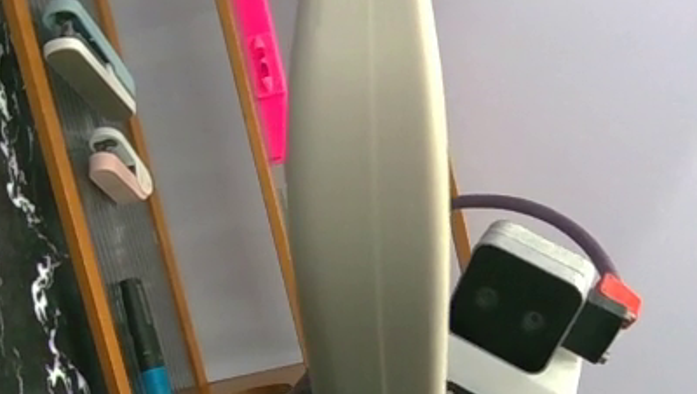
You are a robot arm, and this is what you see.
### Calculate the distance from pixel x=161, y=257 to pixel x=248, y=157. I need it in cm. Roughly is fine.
About 14 cm apart.

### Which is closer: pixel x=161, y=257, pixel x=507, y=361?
Looks like pixel x=507, y=361.

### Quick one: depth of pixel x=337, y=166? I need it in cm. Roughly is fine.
Roughly 7 cm.

